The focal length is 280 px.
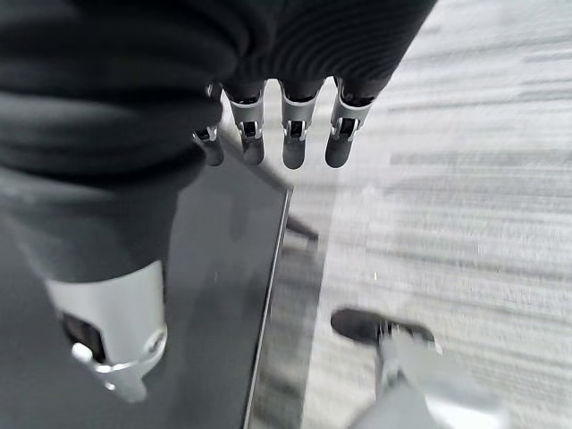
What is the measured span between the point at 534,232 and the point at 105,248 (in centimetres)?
63.6

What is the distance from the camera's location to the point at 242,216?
34.6cm

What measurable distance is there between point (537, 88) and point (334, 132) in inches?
24.76

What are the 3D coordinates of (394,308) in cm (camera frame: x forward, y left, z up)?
(55.3, -24.0, -16.0)

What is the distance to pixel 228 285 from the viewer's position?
33.6 centimetres

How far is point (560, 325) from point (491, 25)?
1.954 ft

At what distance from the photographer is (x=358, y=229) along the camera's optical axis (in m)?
0.623

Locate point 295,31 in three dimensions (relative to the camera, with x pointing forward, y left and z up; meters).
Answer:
(0.070, -0.006, 0.048)

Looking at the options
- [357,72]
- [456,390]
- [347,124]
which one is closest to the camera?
[357,72]

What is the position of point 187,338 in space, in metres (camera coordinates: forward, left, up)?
(0.286, 0.086, -0.113)

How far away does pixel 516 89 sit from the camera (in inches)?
21.06

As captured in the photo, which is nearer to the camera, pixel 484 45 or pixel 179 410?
pixel 179 410

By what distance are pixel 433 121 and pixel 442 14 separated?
0.270 meters

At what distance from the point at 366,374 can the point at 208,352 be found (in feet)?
1.233

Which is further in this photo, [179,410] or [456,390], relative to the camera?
[179,410]

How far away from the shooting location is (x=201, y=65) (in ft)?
0.201

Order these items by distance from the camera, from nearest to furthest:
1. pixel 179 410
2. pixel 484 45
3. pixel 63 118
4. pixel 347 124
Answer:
pixel 63 118, pixel 347 124, pixel 179 410, pixel 484 45

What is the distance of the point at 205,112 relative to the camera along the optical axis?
0.070 m

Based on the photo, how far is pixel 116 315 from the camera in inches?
2.67

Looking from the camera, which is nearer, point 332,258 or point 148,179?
point 148,179

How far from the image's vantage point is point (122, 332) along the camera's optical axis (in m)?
0.070

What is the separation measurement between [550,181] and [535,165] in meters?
0.036

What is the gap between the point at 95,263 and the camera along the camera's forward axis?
2.44 inches
